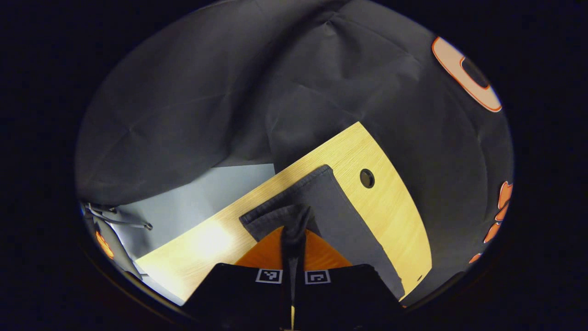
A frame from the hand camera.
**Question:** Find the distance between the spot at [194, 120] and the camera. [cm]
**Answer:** about 40.9cm

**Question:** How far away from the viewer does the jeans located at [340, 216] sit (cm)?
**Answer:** about 31.3cm

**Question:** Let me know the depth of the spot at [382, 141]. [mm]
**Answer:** about 417mm

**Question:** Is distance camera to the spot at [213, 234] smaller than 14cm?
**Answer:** no

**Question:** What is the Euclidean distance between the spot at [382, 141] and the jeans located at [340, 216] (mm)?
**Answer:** about 314mm

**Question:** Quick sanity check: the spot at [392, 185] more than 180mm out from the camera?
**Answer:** yes

